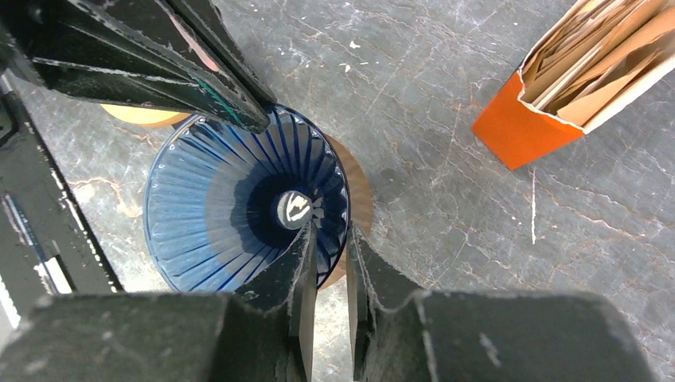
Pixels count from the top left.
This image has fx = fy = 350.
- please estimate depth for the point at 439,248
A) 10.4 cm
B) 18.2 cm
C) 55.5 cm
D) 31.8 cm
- D)
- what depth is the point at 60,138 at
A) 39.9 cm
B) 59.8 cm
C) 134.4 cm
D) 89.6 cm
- A)
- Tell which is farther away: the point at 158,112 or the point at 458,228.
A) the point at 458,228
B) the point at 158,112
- A)
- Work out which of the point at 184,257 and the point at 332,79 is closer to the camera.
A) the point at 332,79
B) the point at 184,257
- B)
